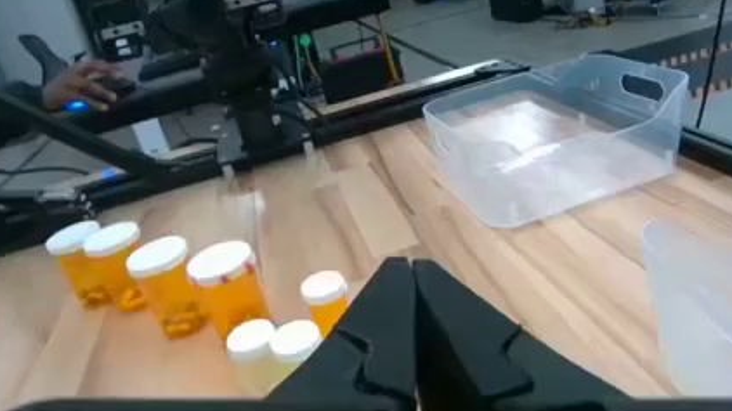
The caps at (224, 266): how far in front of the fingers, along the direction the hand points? 0.233 m ahead.
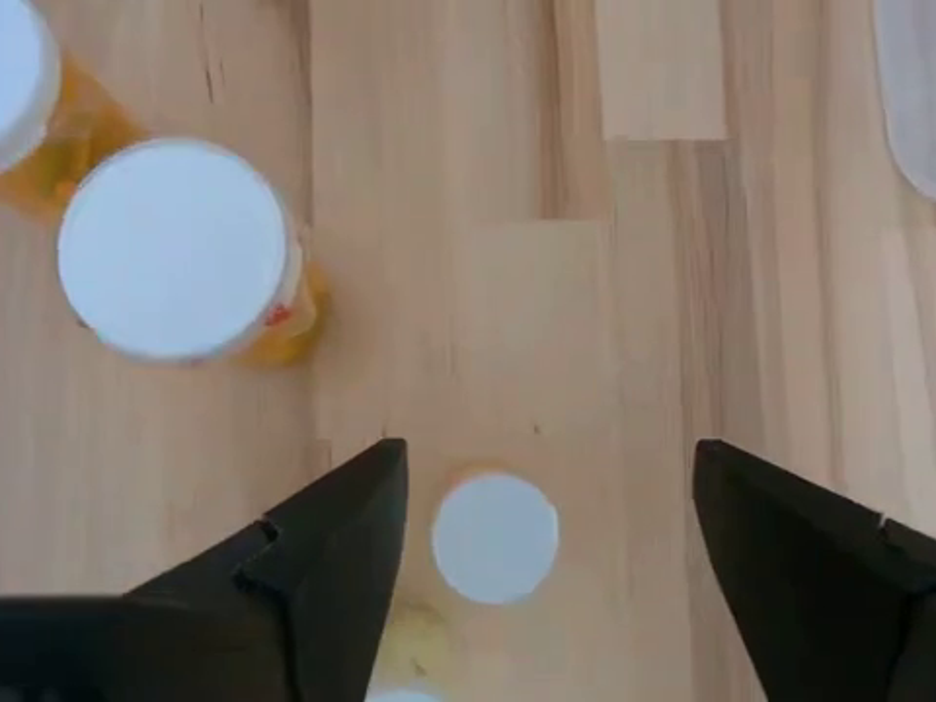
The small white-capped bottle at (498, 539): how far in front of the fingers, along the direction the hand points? 0.014 m ahead.
